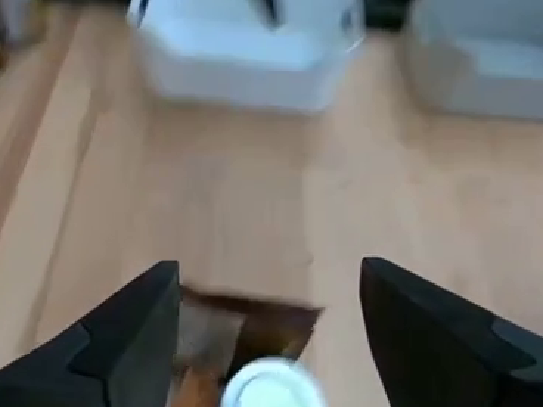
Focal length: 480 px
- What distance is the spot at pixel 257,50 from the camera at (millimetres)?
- The spot at pixel 257,50 sits about 497 millimetres away.
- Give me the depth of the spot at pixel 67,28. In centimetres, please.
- Looks like 48 centimetres.
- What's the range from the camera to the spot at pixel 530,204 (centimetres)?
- The camera is 44 centimetres from the spot at pixel 530,204.
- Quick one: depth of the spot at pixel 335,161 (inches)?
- The spot at pixel 335,161 sits about 17 inches away.
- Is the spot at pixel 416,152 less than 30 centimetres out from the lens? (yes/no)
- No
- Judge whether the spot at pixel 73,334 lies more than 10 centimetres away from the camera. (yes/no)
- No
